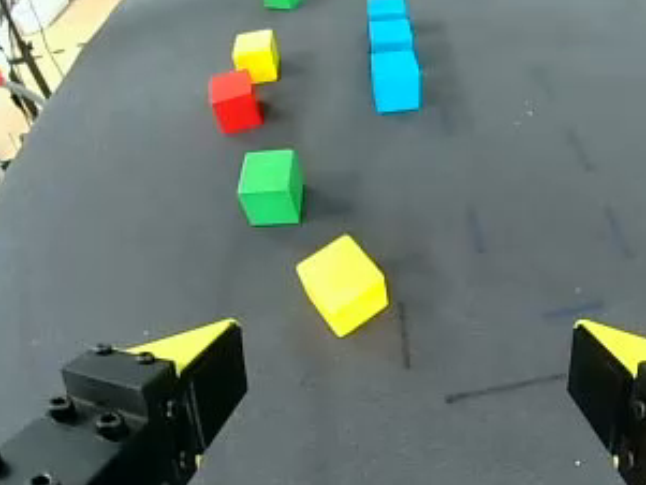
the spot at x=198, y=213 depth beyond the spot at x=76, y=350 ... 4.1 centimetres
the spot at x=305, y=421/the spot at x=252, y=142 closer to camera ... the spot at x=305, y=421
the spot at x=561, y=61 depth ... 30.5 centimetres
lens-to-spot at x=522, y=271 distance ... 21.9 centimetres
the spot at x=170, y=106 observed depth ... 34.8 centimetres
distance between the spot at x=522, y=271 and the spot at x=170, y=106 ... 29.2 centimetres
